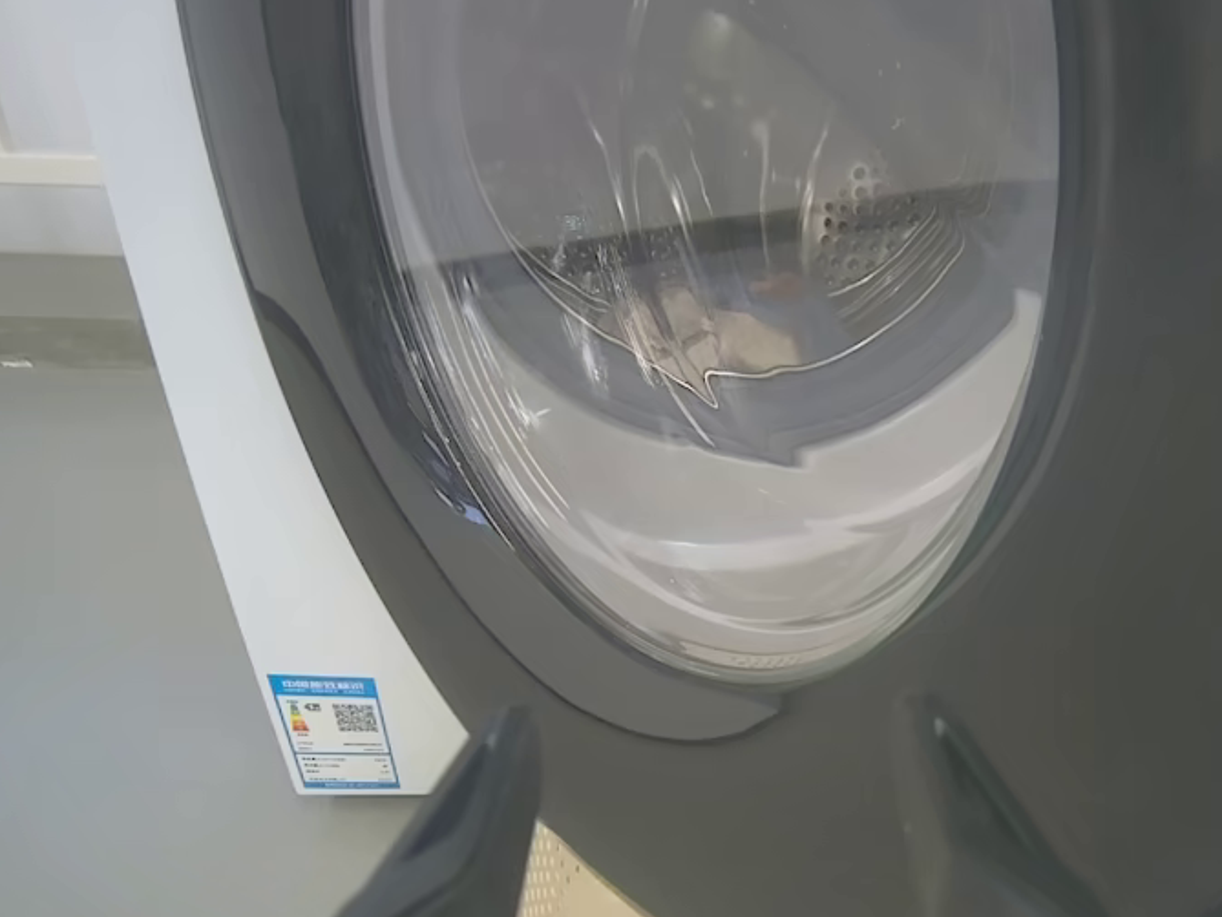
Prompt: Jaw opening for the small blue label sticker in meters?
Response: Approx. 0.064 m

